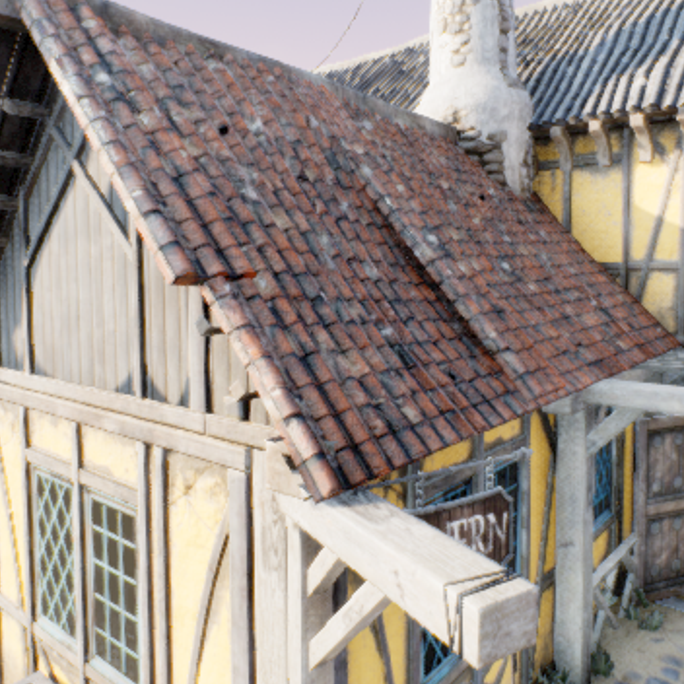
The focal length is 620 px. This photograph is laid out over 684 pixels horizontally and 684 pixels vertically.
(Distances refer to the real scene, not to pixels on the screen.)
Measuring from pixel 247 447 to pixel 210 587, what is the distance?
3.02 feet

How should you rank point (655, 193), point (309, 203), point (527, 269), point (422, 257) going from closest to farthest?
point (309, 203), point (422, 257), point (527, 269), point (655, 193)

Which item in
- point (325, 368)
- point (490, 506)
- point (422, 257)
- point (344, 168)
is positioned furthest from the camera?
point (344, 168)

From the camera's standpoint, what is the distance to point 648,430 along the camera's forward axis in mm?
7146

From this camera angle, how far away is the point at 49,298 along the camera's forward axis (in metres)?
4.83

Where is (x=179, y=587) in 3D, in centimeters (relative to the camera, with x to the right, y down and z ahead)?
(-99, 149, 394)

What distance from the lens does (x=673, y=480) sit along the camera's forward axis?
24.3 ft

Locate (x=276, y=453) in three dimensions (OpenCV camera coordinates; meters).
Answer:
(-0.29, 0.49, 2.84)

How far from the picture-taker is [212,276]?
3.18 metres

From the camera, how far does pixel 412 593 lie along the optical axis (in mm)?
2237

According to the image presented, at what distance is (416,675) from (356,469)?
206cm

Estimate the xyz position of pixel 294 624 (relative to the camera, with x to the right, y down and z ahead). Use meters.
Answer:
(-0.24, 1.42, 3.25)

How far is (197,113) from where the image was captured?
4.24 metres

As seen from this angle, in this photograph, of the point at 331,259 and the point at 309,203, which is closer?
the point at 331,259

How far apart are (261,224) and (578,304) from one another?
418cm

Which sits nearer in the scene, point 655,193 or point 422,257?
point 422,257

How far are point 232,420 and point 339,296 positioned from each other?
1.02 m

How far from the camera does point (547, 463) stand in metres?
5.77

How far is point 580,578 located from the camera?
18.9ft

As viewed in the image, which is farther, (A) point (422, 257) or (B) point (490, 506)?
(A) point (422, 257)

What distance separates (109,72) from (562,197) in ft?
21.3

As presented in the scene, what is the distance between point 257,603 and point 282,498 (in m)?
0.68

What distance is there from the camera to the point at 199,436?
3.59 metres
